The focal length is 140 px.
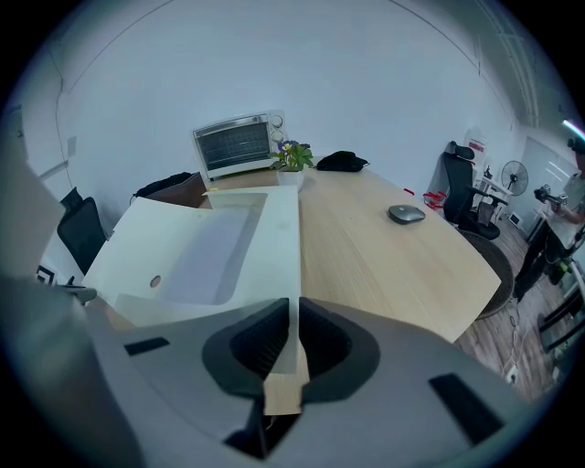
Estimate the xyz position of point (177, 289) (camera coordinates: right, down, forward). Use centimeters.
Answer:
(-16.0, 8.1, 15.1)

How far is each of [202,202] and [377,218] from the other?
0.530m

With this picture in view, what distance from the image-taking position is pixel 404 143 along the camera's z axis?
815 millimetres

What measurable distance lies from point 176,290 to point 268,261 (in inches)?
5.75

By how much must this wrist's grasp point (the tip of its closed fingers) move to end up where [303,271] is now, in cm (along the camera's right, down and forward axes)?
(2.3, 0.5, 8.9)

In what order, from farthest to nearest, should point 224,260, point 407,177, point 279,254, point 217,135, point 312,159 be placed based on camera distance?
point 407,177
point 312,159
point 217,135
point 224,260
point 279,254

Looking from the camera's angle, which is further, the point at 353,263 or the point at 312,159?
the point at 312,159

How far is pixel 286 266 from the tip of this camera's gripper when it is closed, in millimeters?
34

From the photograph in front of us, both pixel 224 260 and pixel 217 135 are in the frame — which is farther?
pixel 217 135

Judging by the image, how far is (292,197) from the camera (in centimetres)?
24.9

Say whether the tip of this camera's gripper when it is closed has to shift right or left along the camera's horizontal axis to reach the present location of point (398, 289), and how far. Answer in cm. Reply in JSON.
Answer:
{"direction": "right", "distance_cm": 15.2}

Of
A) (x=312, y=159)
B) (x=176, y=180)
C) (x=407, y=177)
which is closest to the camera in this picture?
(x=176, y=180)

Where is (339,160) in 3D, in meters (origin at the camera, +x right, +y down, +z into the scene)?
(0.224, -0.336, 0.589)

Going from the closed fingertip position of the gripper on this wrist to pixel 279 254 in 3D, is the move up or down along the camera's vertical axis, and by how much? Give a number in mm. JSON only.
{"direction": "up", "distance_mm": 28}

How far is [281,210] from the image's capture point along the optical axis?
0.695 feet

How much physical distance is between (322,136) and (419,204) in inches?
28.02

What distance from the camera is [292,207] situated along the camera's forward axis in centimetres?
22.1

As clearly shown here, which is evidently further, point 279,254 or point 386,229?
point 386,229

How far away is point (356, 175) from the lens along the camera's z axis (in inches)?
20.46

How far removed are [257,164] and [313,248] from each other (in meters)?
0.546

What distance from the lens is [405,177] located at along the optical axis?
1.022 m

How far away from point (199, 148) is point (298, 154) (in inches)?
19.80

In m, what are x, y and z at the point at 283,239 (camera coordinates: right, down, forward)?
(-0.010, 0.009, 0.159)

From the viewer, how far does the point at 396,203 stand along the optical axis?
0.328 m

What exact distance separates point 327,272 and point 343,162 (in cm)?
57.4

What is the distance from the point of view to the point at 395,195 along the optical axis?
0.368 metres

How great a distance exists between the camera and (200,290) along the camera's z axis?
15.4 centimetres
